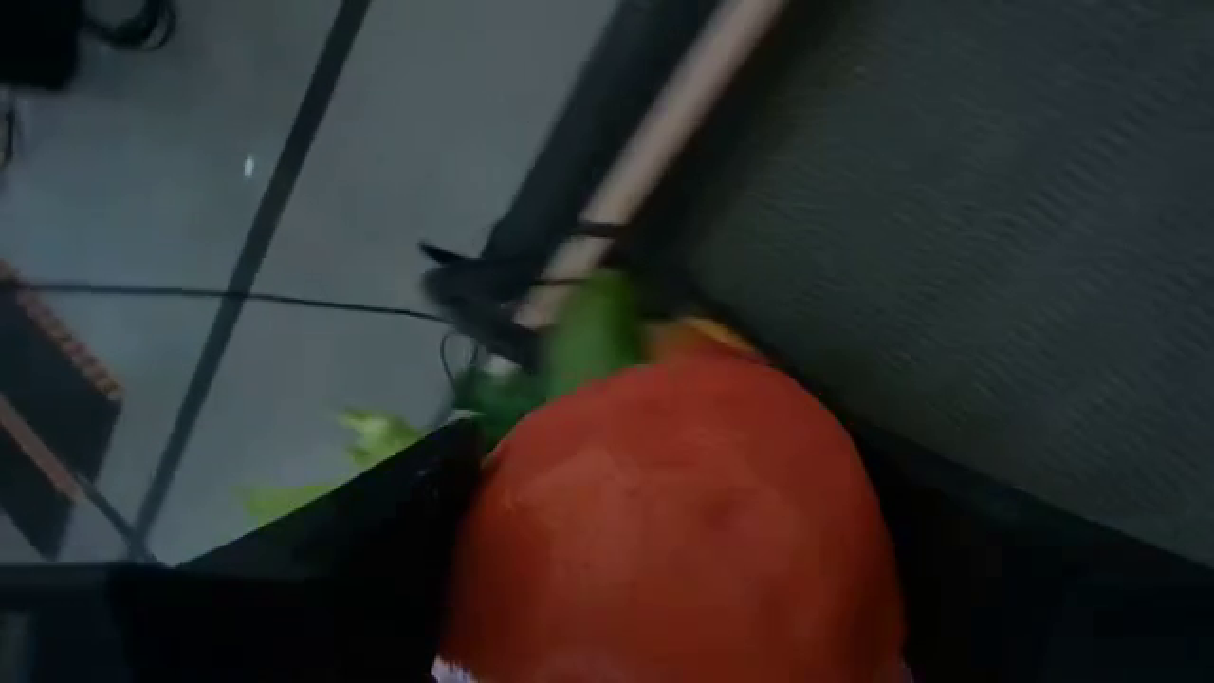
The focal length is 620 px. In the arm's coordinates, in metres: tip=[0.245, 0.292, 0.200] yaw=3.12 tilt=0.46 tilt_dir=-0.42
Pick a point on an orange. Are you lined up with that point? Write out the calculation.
Orange: pixel (662, 513)
Going straight down, the gripper lands at: (667, 454)
Error right in the image ≈ 0.012 m
Error up in the image ≈ 0.005 m (as if seen from straight overhead; perspective puts the point's pixel below the landing spot)
Image right, in the arm's axes = (cos(yaw), sin(yaw)) = (cos(3.12), sin(3.12)) = (-1.000, 0.022)
Image up, in the arm's axes = (-sin(yaw), cos(yaw)) = (-0.022, -1.000)
Move = error right · image right + error up · image up = 0.012 · (-1.000, 0.022) + 0.005 · (-0.022, -1.000) = (-0.012, -0.005) m
New position = tip + move = (0.245, 0.292) + (-0.012, -0.005) = (0.233, 0.287) m
Distance to move = √((-0.012)² + (-0.005)²) = 0.013 m
Lined up (within 0.02 m)? 0.013 < 0.02, so yes
